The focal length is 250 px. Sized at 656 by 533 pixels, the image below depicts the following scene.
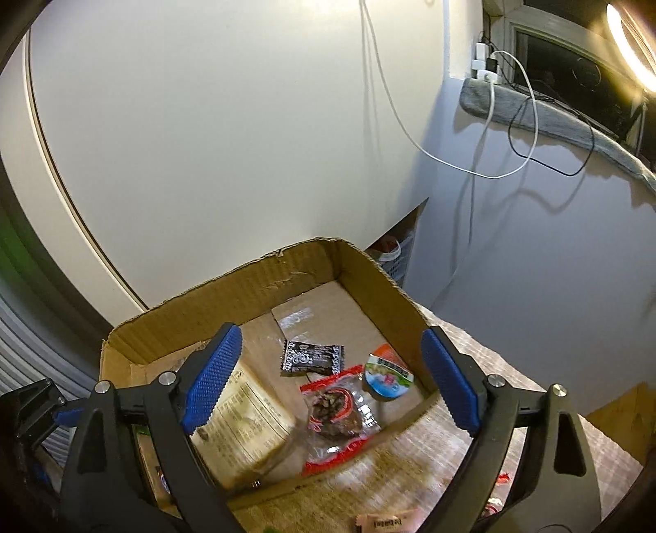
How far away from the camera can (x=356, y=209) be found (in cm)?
41.0

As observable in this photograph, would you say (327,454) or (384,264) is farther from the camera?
(384,264)

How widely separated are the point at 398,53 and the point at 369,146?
0.550 ft

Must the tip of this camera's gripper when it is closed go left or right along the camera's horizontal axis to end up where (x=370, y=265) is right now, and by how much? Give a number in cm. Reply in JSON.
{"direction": "right", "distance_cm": 3.3}

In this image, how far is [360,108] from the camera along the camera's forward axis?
0.973 ft

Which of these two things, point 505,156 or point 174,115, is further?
point 505,156

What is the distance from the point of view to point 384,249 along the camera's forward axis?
658 mm

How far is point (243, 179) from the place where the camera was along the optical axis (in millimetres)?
237

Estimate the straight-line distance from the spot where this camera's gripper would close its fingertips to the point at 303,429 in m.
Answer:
0.08

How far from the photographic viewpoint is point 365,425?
5.16 inches

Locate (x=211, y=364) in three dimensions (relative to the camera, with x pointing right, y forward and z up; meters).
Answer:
(-0.043, 0.080, -0.039)

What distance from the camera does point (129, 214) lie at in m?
0.16

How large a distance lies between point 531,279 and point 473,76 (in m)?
0.55

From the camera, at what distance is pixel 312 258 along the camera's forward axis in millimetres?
244

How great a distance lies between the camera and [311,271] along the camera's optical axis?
0.25 metres

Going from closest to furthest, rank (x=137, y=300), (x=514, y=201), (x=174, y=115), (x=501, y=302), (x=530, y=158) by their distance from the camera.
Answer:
(x=174, y=115)
(x=137, y=300)
(x=530, y=158)
(x=514, y=201)
(x=501, y=302)

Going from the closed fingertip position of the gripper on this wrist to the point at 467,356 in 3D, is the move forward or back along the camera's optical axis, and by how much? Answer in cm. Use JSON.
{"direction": "back", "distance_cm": 4.8}

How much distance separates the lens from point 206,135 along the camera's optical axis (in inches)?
7.23

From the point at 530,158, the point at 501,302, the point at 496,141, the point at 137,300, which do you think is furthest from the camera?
the point at 501,302

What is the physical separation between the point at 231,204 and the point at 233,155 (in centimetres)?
5.2

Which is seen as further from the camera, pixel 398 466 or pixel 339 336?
pixel 339 336

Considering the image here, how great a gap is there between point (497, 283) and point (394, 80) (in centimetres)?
56.2

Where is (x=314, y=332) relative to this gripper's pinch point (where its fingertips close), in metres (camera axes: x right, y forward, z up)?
(-0.015, 0.099, -0.031)

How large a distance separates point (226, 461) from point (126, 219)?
203 mm

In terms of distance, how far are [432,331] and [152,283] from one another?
0.812 ft

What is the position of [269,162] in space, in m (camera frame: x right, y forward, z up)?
(-0.064, 0.248, 0.102)

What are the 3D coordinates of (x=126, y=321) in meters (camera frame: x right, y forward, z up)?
(-0.185, 0.171, -0.057)
